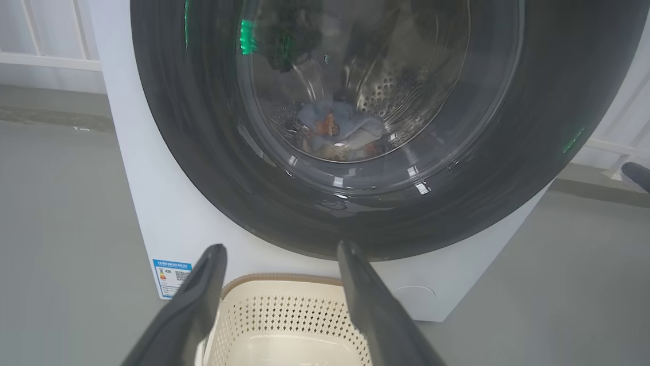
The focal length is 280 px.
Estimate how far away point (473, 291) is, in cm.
65.6
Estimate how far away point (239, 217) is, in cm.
36.7
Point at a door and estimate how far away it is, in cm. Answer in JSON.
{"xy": [199, 144], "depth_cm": 31.6}
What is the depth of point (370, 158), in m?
0.42
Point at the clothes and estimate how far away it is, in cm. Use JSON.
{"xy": [337, 128], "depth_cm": 43.6}
